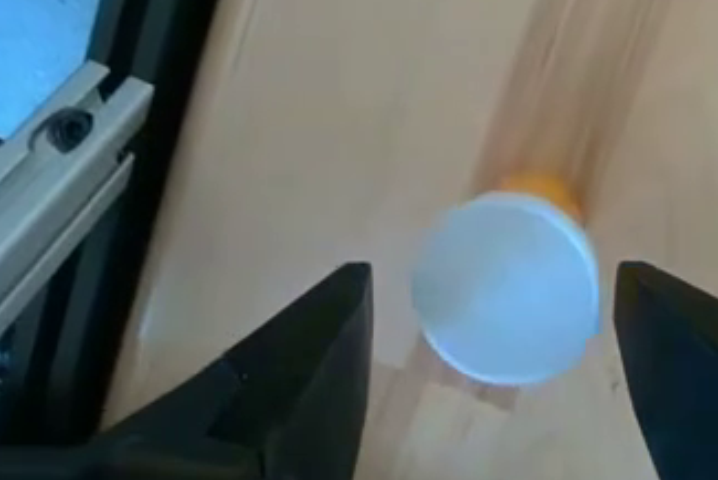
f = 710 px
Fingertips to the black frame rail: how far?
10.7 cm
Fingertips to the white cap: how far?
1.1 cm
